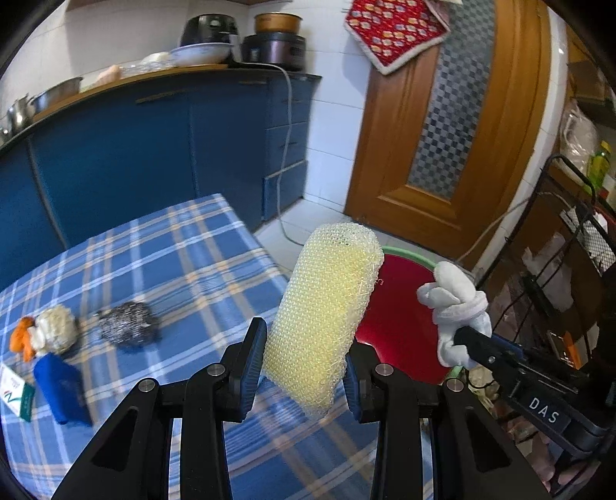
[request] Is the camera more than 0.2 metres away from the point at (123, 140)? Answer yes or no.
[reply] Yes
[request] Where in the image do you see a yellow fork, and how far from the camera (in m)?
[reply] Can't see any yellow fork
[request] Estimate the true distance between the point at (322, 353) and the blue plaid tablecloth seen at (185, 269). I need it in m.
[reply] 0.227
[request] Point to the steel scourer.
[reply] (129, 325)
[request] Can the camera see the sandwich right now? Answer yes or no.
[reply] No
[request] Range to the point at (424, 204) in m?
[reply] 1.088
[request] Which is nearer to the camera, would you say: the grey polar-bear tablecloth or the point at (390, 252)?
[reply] No grey polar-bear tablecloth visible
